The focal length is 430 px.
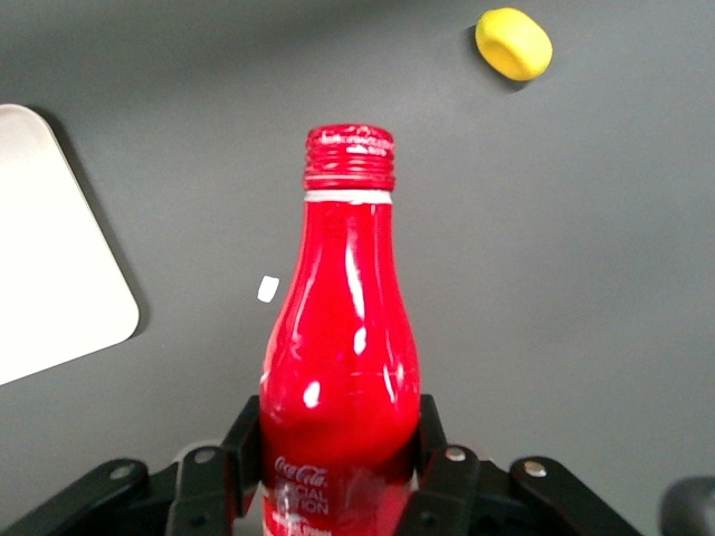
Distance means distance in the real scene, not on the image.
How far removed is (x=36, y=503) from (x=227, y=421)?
25.2 centimetres

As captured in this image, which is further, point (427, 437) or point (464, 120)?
point (464, 120)

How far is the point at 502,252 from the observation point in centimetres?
51.0

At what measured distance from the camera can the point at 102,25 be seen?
1.399ft

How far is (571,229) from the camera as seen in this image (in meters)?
0.51

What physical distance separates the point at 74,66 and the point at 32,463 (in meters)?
0.46

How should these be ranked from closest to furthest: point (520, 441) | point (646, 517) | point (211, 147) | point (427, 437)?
1. point (427, 437)
2. point (211, 147)
3. point (520, 441)
4. point (646, 517)

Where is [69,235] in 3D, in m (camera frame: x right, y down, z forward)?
(-0.316, -0.036, 0.460)

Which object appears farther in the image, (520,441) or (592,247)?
(520,441)

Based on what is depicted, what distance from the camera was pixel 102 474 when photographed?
9.9 centimetres

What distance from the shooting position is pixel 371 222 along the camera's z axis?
0.13 meters

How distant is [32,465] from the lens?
50.8 cm

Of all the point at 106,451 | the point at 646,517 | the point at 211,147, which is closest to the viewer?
the point at 211,147

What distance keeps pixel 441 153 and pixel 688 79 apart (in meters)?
0.30

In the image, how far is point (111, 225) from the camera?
0.46 metres

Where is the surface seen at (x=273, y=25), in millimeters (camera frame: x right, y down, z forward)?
(-92, -251, 441)

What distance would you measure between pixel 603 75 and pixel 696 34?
114mm

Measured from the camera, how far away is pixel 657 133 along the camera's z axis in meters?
0.50

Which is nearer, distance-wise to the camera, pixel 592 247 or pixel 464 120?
pixel 464 120

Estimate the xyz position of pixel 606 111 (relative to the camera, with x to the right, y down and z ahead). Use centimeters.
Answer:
(27.9, -18.1, 48.9)

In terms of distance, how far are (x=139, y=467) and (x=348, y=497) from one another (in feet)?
0.18

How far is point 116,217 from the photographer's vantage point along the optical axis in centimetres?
46.2

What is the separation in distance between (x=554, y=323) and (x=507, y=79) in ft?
0.97
